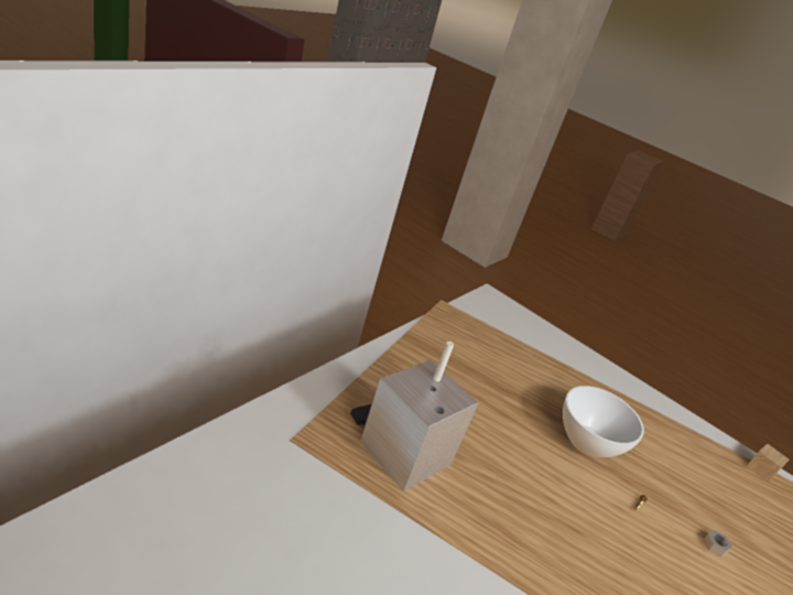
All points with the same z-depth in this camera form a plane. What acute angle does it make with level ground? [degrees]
roughly 58 degrees
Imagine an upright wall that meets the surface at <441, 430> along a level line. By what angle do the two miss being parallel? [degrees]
roughly 0 degrees
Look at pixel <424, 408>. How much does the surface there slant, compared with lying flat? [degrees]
roughly 0 degrees
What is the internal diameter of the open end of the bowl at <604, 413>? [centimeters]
roughly 7.8 centimetres
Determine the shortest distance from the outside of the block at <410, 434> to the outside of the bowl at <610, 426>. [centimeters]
roughly 12.8 centimetres
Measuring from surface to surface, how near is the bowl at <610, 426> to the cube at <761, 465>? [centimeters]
roughly 15.4 centimetres
